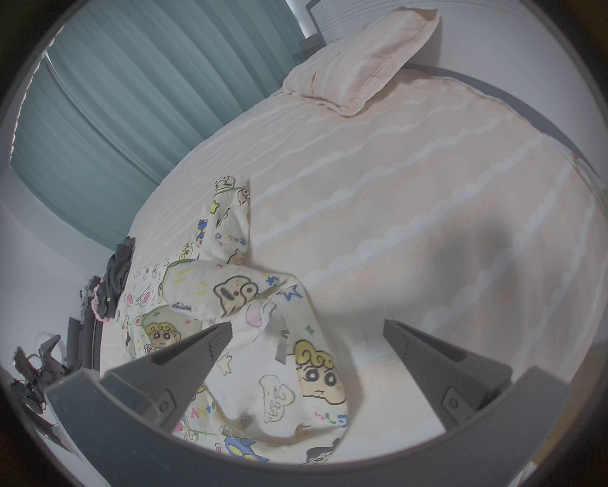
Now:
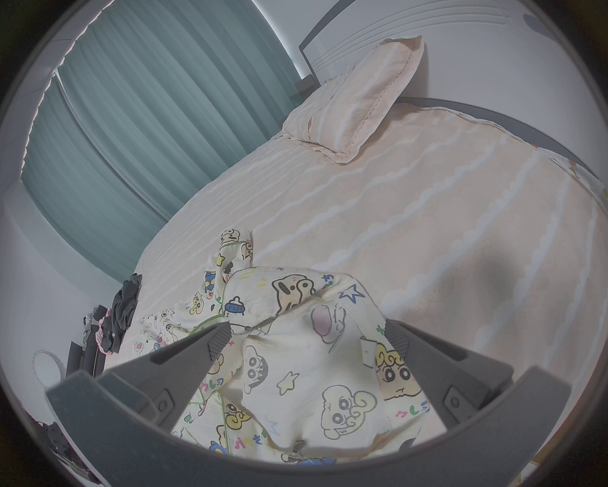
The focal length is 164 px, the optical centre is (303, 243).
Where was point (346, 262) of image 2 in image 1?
[348, 200]
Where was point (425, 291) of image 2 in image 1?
[427, 229]
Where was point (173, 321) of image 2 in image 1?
[163, 273]
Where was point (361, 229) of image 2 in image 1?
[364, 172]
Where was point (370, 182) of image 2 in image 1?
[374, 133]
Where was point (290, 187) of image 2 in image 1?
[290, 137]
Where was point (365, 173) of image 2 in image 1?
[369, 125]
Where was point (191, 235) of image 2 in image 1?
[184, 191]
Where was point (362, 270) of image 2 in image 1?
[364, 208]
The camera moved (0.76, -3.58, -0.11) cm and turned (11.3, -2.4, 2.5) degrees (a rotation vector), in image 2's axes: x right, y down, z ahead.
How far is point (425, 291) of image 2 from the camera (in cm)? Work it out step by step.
Match in image 1: (427, 229)
Lens distortion: too large to triangulate
Depth by eye: about 12.2 cm
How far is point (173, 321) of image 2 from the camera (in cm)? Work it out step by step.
Match in image 1: (163, 273)
Lens distortion: too large to triangulate
Depth by eye: about 25.9 cm
